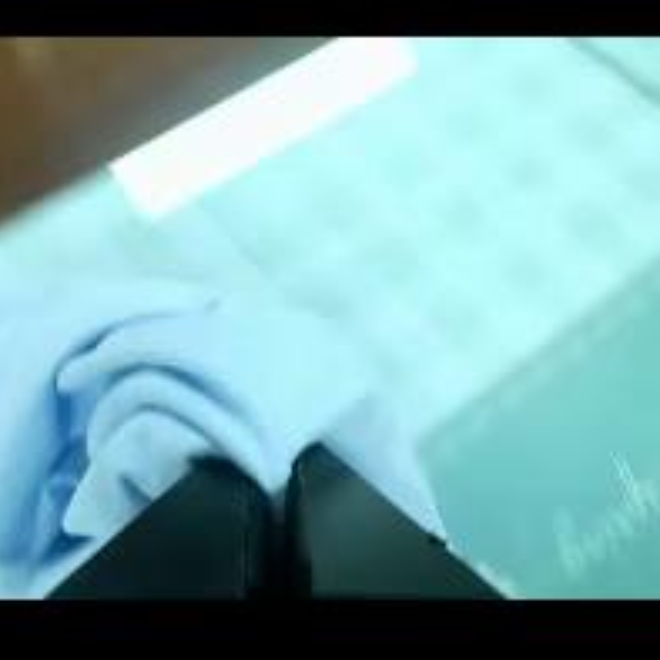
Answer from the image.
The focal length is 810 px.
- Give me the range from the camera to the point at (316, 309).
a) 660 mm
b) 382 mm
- a
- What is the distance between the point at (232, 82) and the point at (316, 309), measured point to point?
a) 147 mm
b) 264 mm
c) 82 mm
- b
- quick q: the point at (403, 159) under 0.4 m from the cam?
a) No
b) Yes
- a
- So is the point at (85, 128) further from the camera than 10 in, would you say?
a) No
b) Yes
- b
